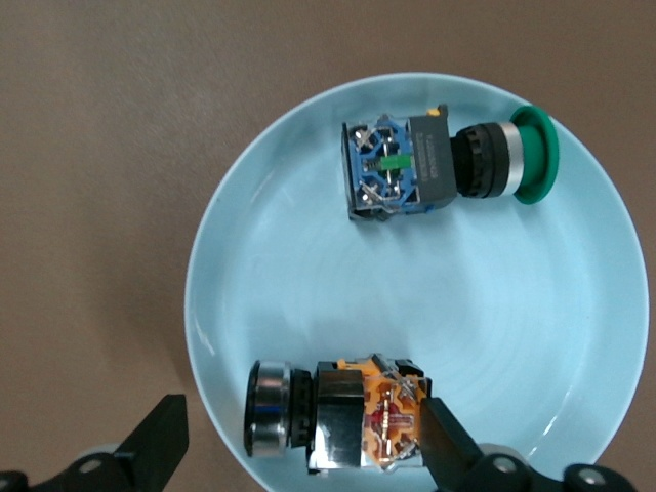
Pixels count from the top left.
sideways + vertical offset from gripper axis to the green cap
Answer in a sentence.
That's 87 millimetres right and 111 millimetres up.

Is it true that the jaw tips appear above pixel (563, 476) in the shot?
Yes.

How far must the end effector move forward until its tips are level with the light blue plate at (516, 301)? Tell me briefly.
Around 13 millimetres forward.

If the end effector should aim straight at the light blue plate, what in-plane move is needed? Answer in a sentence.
Slide 91 millimetres right and 39 millimetres up.

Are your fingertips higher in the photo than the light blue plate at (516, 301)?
No.

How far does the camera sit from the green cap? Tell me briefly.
Depth: 148 millimetres.

